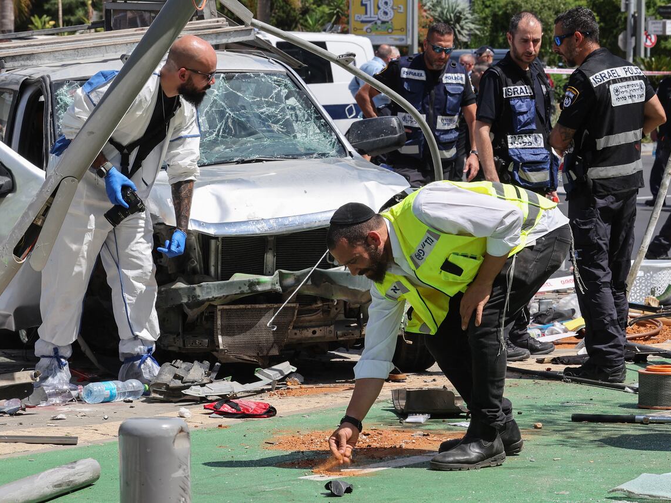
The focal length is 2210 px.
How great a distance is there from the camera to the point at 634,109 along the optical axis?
13.4 meters

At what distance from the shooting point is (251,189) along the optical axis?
13243 millimetres

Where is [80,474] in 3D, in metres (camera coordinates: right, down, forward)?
(-1.00, 0.88, 8.66)

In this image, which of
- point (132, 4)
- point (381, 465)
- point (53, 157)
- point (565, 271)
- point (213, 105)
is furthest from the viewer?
point (565, 271)

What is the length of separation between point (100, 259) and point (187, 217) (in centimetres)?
88

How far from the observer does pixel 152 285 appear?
13072 mm

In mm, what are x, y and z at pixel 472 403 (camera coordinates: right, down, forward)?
(575, 639, 9293)

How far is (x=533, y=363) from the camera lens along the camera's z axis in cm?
1498

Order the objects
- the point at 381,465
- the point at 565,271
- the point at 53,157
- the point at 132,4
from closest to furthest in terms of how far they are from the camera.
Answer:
the point at 381,465, the point at 53,157, the point at 132,4, the point at 565,271

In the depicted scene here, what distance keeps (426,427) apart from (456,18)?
224ft

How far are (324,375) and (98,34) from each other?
3504mm

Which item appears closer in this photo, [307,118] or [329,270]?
[329,270]

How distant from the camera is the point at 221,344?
13.1 m

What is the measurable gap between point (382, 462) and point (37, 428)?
2.69 metres

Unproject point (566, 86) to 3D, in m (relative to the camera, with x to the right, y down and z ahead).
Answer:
(1.40, -1.00, 13.44)

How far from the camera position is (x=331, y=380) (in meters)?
14.2

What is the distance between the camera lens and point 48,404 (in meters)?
12.8

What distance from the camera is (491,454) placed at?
30.3 feet

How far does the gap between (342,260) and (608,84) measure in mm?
4948

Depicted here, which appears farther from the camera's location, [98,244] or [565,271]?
[565,271]

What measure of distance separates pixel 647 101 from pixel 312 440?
13.5 feet

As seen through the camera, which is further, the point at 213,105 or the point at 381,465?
the point at 213,105

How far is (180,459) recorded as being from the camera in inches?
234
